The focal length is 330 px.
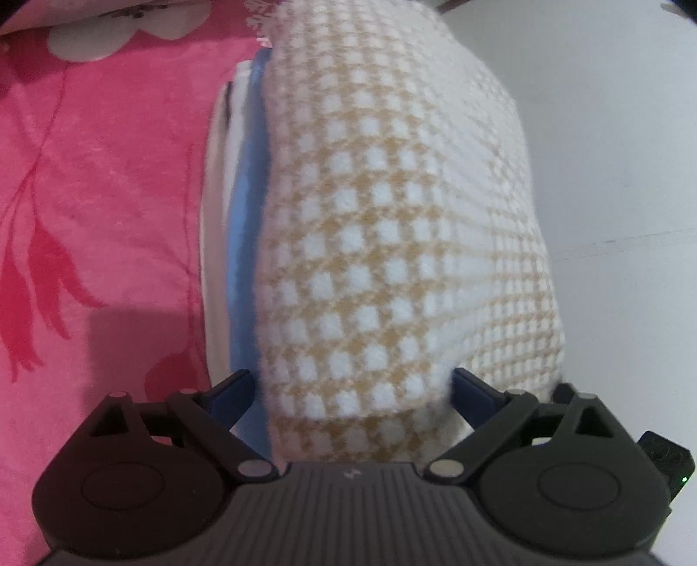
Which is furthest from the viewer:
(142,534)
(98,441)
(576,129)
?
(576,129)

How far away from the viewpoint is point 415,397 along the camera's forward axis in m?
0.11

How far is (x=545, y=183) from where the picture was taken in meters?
0.87

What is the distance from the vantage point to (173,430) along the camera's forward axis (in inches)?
3.23

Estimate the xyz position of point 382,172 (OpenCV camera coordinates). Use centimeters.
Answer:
(1.1, -4.6, 11.3)

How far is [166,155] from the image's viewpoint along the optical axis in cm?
20.6

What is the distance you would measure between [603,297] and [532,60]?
902 millimetres

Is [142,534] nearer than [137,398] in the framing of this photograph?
Yes

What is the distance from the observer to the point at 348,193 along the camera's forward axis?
11.2cm

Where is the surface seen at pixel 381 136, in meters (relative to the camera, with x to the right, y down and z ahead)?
(0.012, -0.062, 0.114)

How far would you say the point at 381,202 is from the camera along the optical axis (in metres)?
0.11

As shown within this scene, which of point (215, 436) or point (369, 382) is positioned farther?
point (369, 382)

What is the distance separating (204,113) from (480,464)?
0.989 feet

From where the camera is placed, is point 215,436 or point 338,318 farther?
point 338,318

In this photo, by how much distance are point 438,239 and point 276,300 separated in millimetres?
63

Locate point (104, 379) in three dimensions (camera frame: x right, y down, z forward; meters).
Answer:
(-0.164, 0.054, 0.165)

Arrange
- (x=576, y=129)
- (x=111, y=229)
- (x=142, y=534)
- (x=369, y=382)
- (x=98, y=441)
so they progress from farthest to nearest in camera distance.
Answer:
(x=576, y=129) > (x=111, y=229) > (x=369, y=382) > (x=98, y=441) > (x=142, y=534)

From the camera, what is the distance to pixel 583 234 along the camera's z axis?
783mm

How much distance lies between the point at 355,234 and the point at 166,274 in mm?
164

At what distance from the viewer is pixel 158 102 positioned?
0.20 metres

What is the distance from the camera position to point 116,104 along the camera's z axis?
172 millimetres

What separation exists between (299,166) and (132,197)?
0.16 metres
